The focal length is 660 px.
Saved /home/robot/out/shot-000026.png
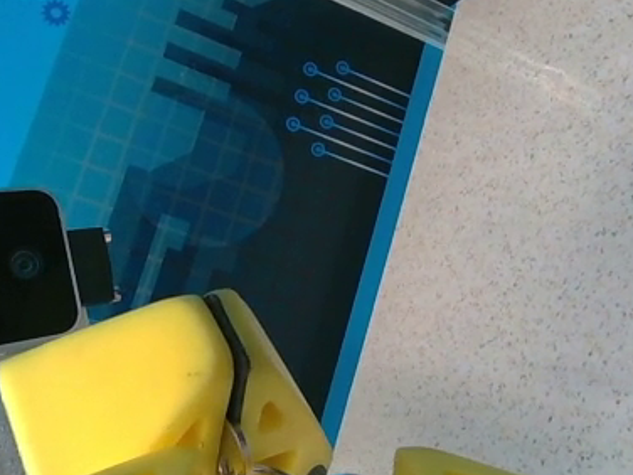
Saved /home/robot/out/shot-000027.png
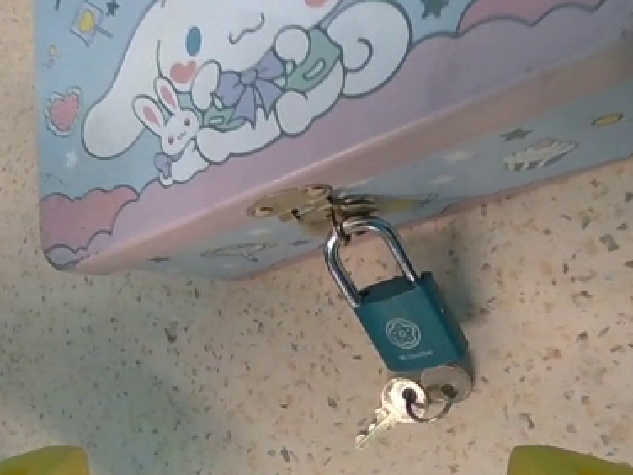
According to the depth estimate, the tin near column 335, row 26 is 140 millimeters from the camera.
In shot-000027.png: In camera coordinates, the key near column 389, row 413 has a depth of 201 millimeters.
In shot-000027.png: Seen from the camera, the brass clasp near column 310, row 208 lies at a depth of 160 millimeters.
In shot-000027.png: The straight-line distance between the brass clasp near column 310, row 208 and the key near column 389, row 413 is 77 millimeters.
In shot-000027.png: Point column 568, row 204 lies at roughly 181 millimeters from the camera.
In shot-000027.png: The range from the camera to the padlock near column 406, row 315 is 176 millimeters.
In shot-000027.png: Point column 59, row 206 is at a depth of 193 millimeters.
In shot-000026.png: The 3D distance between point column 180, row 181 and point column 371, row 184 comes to 236 millimeters.
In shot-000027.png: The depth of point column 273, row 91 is 148 millimeters.
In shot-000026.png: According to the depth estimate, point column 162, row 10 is 754 millimeters from the camera.
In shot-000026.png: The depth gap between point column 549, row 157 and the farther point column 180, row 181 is 226 millimeters.
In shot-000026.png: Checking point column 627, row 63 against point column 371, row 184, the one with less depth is point column 627, row 63.
